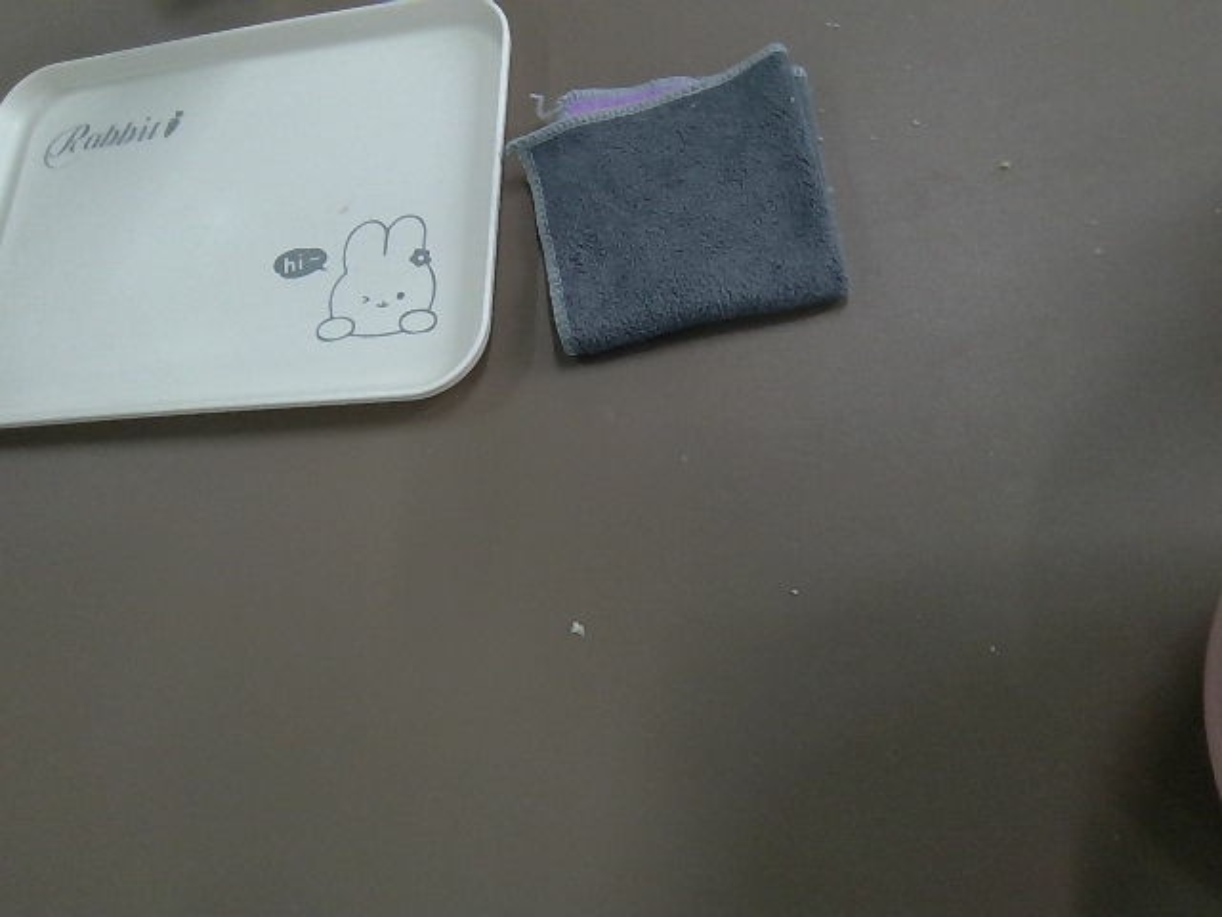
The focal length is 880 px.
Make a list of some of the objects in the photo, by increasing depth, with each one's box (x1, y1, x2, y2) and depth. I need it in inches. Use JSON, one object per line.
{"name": "gray cloth", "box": [508, 46, 848, 355], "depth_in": 14.9}
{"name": "purple cloth", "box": [556, 76, 699, 120], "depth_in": 16.1}
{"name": "white rabbit tray", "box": [0, 0, 510, 426], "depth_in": 17.2}

